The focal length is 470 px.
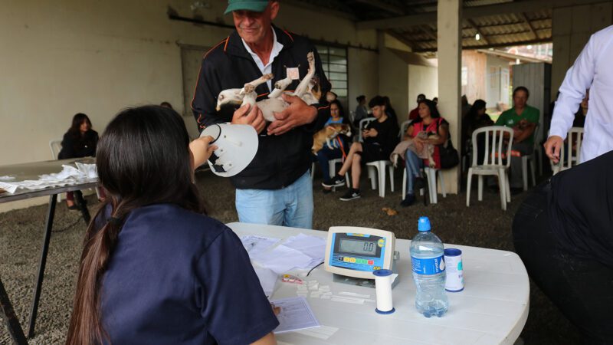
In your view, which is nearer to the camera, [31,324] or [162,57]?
[31,324]

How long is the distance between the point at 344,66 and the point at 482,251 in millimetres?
10424

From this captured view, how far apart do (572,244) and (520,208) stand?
0.26 meters

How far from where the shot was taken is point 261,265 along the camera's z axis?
1.60m

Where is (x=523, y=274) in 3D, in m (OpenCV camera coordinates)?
(0.63, 0.30, 1.38)

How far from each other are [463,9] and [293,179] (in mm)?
9563

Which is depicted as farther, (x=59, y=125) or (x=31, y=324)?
(x=59, y=125)

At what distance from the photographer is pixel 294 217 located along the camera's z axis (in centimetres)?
213

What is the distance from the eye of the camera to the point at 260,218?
2.04 meters

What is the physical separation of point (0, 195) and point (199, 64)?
20.9 feet

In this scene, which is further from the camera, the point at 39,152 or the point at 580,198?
the point at 39,152

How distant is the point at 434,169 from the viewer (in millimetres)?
5367

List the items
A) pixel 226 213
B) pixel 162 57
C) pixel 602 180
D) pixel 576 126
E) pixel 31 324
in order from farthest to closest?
1. pixel 162 57
2. pixel 576 126
3. pixel 226 213
4. pixel 31 324
5. pixel 602 180

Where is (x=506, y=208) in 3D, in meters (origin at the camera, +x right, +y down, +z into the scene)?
(2.05, 0.37, 4.83)

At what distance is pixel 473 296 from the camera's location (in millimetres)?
1262

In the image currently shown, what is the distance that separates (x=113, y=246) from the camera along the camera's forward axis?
92cm

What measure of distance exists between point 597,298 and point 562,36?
30.8 feet

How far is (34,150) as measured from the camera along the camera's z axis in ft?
19.6

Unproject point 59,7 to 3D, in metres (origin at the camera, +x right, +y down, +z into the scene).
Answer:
(-3.16, -2.11, 6.04)

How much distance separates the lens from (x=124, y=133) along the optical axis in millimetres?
929

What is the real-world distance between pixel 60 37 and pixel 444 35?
481cm

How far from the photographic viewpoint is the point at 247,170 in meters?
1.94

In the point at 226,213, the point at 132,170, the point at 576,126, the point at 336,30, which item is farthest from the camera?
the point at 336,30
